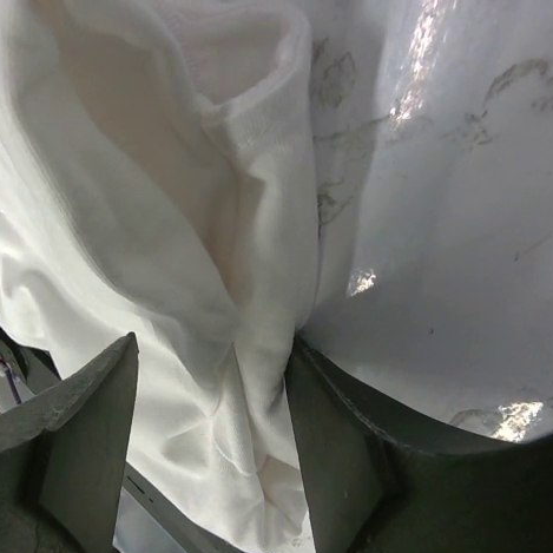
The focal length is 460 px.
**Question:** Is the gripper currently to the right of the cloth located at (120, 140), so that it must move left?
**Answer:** Yes

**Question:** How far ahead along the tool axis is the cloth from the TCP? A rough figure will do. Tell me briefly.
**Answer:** Around 0.02 meters forward.

